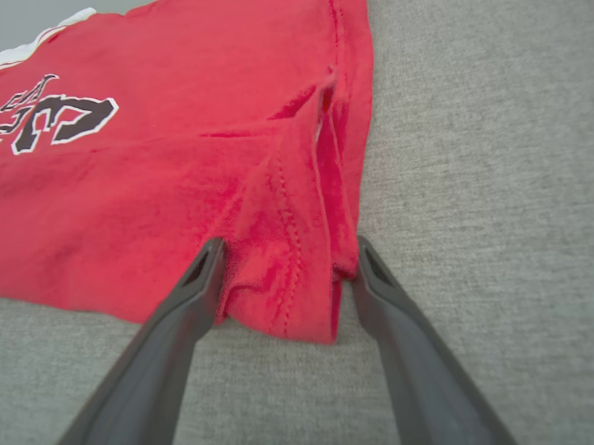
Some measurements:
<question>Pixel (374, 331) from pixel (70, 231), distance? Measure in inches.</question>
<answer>4.8 inches</answer>
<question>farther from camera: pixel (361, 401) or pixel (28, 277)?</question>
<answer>pixel (28, 277)</answer>
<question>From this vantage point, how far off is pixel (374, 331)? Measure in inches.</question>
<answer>3.3 inches</answer>
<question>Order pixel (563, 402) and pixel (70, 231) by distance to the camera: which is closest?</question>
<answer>pixel (563, 402)</answer>
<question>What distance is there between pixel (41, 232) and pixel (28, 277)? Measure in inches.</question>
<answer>0.8 inches</answer>
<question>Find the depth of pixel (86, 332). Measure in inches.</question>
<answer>4.3 inches</answer>
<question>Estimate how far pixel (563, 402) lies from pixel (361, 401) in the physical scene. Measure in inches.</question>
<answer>1.9 inches</answer>
